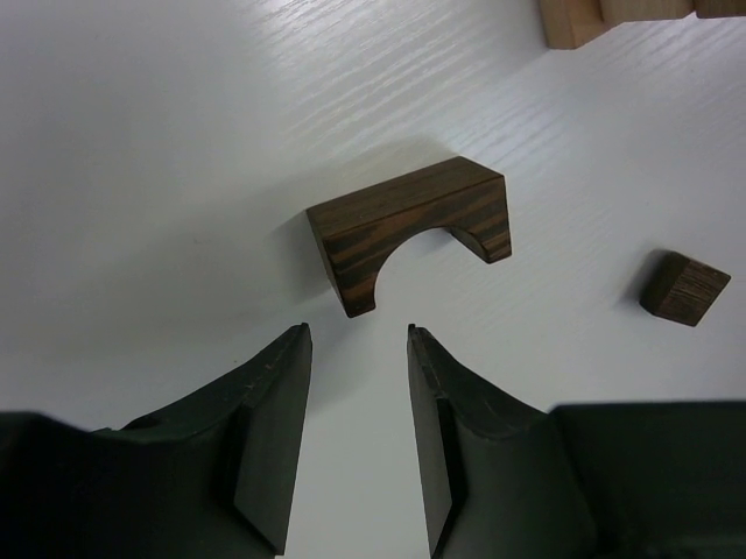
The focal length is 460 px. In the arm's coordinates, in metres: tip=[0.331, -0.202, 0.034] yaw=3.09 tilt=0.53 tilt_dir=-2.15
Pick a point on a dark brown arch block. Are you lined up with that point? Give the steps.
Dark brown arch block: pixel (408, 227)
Spot straight below the gripper: (339, 302)
Offset right in the picture ~ 0.016 m
Offset up in the picture ~ 0.036 m
Picture right, in the arm's axes = (cos(yaw), sin(yaw)) = (cos(3.09), sin(3.09)) = (-0.999, 0.052)
Picture up, in the arm's axes = (-sin(yaw), cos(yaw)) = (-0.052, -0.999)
Move = offset right * picture right + offset up * picture up = 0.016 * (-0.999, 0.052) + 0.036 * (-0.052, -0.999) = (-0.018, -0.035) m
New position = tip + move = (0.331, -0.202) + (-0.018, -0.035) = (0.313, -0.237) m
Length of the move = sqrt((-0.018)**2 + (-0.035)**2) = 0.039 m
Lined up (within 0.02 m)? 0.039 >= 0.02, so no
